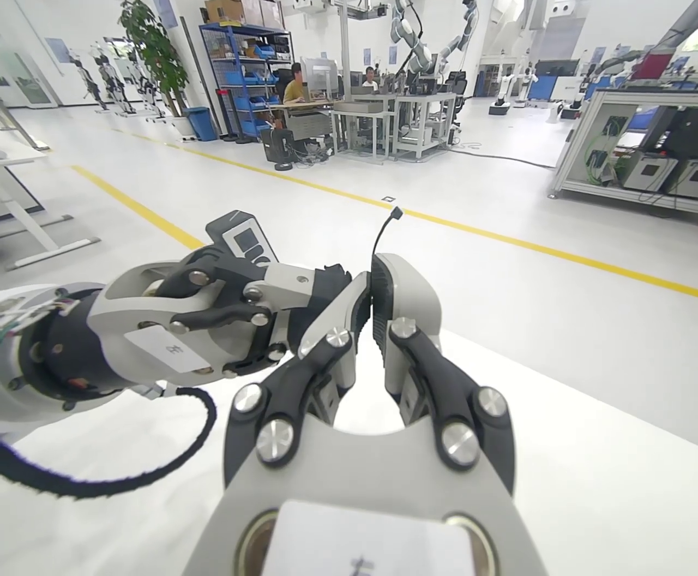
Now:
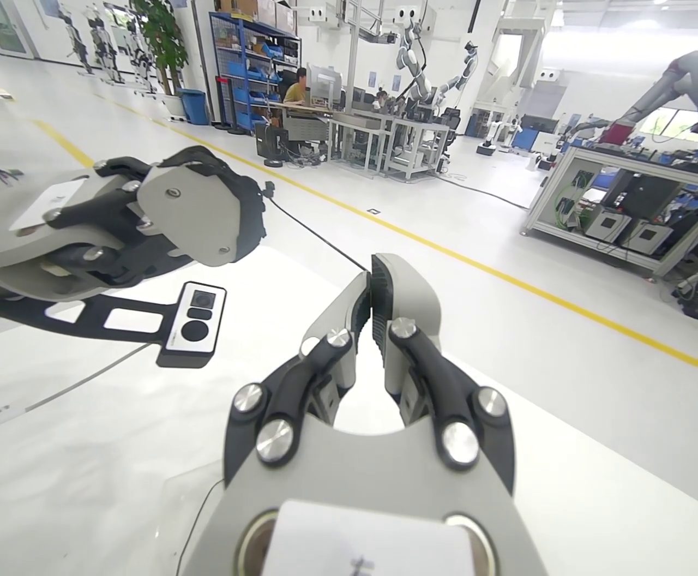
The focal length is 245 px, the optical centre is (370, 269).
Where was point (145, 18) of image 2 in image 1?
[143, 46]
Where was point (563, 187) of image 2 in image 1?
[593, 139]
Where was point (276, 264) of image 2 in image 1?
hidden
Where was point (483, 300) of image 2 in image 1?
[514, 275]
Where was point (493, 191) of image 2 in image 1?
[512, 155]
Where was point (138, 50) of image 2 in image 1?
[142, 78]
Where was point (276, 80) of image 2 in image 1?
[272, 81]
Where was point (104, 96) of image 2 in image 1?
[122, 129]
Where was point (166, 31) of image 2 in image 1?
[164, 54]
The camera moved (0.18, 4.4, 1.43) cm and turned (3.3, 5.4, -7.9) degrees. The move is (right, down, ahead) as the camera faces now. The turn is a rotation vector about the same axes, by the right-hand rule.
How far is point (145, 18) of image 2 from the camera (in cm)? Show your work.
Match in image 1: (143, 46)
Lens distortion: small
With the camera's turn undone = (143, 46) rotated by (-3.3, -5.4, 7.9) degrees = (145, 21)
Parallax in y = 21 - 18 = 3 px, too small to triangulate
Depth ≈ 385.7 cm
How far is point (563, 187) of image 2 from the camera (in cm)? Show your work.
Match in image 1: (593, 139)
Lens distortion: small
With the camera's turn undone = (593, 139) rotated by (-3.3, -5.4, 7.9) degrees = (562, 192)
Parallax in y = 192 - 187 = 5 px, too small to triangulate
Depth ≈ 246.6 cm
